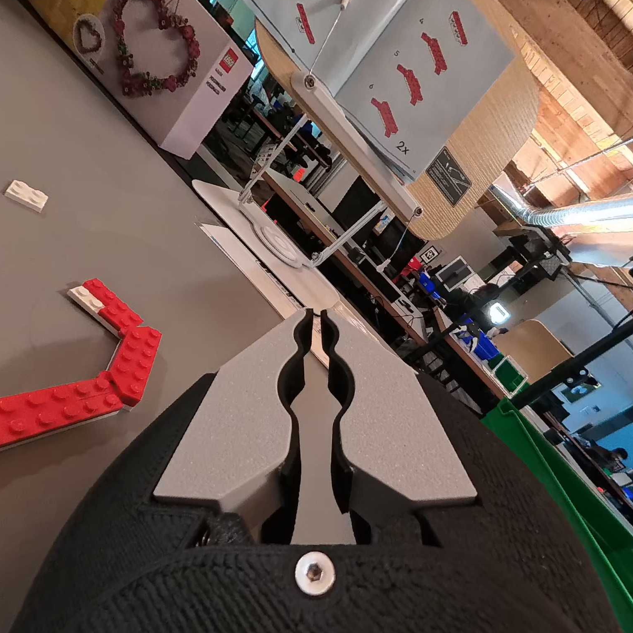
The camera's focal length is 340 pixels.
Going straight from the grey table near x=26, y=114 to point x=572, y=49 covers 494.2 centimeters.
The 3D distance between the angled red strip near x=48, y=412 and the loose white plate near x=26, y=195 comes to 14.6 centimeters.
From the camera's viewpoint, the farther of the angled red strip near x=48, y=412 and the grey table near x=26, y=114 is the grey table.
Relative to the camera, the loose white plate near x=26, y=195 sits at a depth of 19.6 centimeters.
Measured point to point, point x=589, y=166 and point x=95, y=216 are 618.1 centimeters apart.
